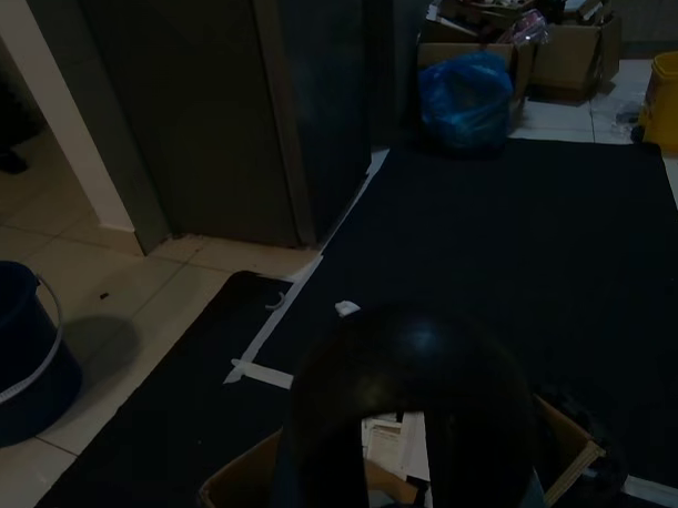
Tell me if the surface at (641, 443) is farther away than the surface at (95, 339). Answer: No
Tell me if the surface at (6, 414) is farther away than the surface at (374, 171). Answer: No
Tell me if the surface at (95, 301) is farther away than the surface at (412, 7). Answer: No
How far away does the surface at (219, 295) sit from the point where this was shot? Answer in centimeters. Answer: 111.9 cm
